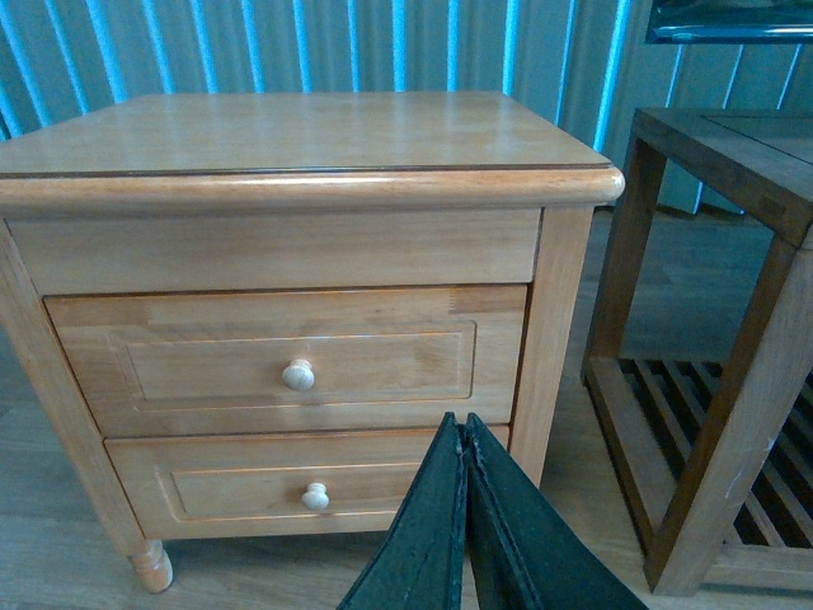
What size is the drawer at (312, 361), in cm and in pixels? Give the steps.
Real size ≈ 37.6 cm
Edges: (73, 367), (517, 356)
Apparent size = sqrt((517 - 73)^2 + (367 - 356)^2) = 444 px
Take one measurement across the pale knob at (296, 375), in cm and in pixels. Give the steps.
Real size ≈ 2.6 cm
Edges: (282, 375), (314, 375)
Apparent size = 314 - 282 = 32 px
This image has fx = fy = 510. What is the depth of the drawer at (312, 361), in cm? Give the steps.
Depth = focal length * real size / apparent size = 510 * 37.6 / 444 = 43.2 cm
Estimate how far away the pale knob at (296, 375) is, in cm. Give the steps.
Depth = focal length * real size / apparent size = 510 * 2.6 / 32 = 41.4 cm
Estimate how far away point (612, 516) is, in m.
0.680
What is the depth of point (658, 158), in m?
0.712
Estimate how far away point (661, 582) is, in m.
0.583
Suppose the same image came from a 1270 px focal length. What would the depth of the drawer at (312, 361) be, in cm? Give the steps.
Depth = focal length * real size / apparent size = 1270 * 37.6 / 444 = 107.5 cm
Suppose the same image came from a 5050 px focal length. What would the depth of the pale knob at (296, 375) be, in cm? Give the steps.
Depth = focal length * real size / apparent size = 5050 * 2.6 / 32 = 410.3 cm
